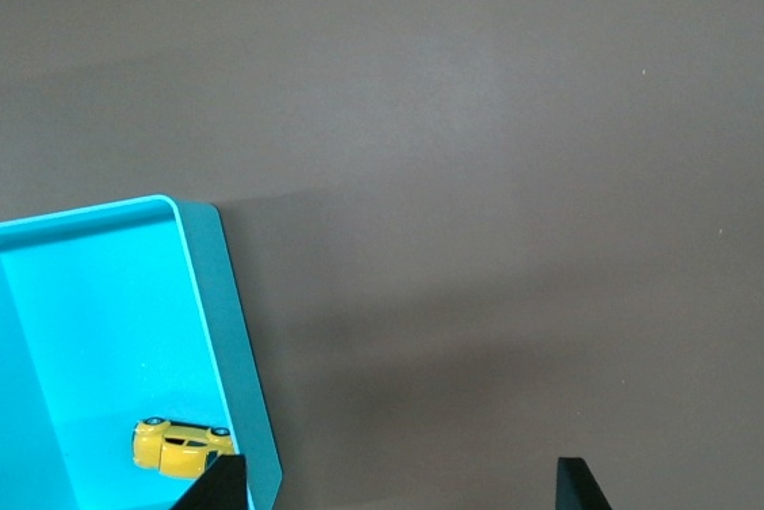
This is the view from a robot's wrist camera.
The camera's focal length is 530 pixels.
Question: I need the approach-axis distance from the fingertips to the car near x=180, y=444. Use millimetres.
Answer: 339 mm

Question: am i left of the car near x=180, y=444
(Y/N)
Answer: N

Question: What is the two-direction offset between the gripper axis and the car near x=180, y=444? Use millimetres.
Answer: 244 mm left, then 142 mm down

